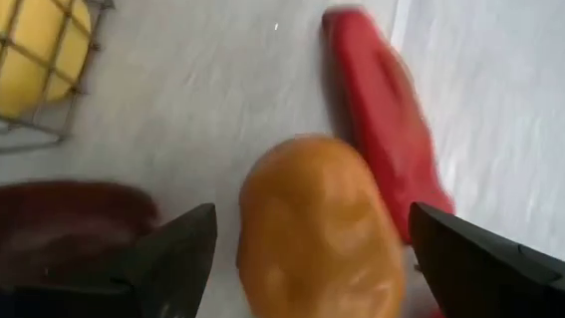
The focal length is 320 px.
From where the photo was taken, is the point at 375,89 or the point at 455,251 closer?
the point at 455,251

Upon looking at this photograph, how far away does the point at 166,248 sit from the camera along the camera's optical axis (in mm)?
72

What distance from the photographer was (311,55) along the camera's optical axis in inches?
7.19

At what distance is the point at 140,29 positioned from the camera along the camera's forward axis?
185 mm

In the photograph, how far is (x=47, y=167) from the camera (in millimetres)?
173

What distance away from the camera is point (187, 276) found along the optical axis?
8.2cm

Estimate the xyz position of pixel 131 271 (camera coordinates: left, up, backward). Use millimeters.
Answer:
(29, -22, -62)

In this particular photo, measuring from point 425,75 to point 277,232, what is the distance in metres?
0.126

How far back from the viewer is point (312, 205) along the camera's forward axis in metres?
0.116

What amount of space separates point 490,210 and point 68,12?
8.92 inches

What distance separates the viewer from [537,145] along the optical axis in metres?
0.175

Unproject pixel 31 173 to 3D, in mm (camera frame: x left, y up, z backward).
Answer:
(136, -8, -173)

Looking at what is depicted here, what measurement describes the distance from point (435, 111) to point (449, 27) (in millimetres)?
51

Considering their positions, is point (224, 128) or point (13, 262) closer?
point (13, 262)

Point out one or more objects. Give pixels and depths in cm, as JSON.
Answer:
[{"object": "orange pepper", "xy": [319, 241], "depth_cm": 11.2}]

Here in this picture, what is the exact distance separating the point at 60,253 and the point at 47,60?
0.087 m

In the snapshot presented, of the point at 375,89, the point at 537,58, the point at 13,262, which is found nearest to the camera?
the point at 13,262

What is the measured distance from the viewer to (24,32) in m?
0.133
